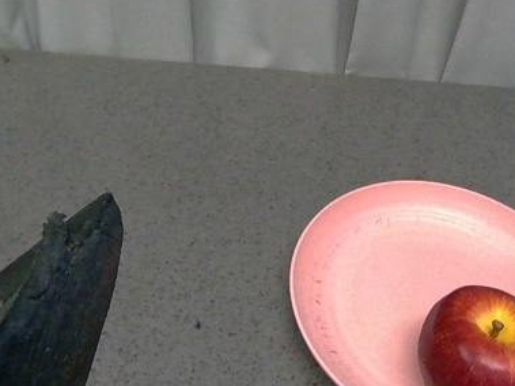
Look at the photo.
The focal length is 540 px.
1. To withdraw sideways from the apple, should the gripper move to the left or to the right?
left
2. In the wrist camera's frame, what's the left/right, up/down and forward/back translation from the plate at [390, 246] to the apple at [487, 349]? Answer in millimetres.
right by 26; down by 21; back by 154
